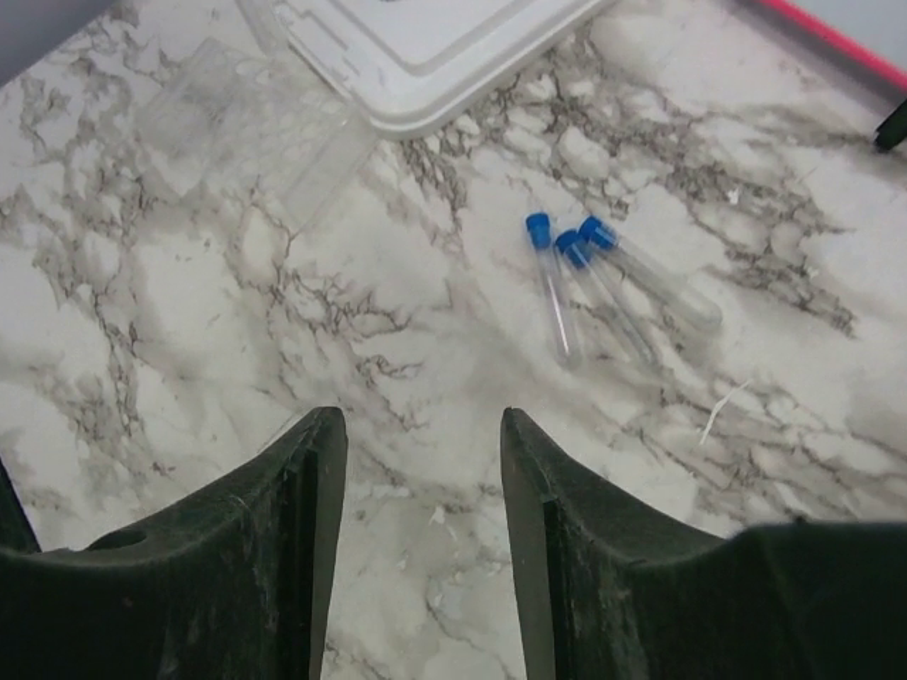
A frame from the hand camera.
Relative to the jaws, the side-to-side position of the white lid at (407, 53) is 1.6 cm left.
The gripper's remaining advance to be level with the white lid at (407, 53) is 30.5 cm.
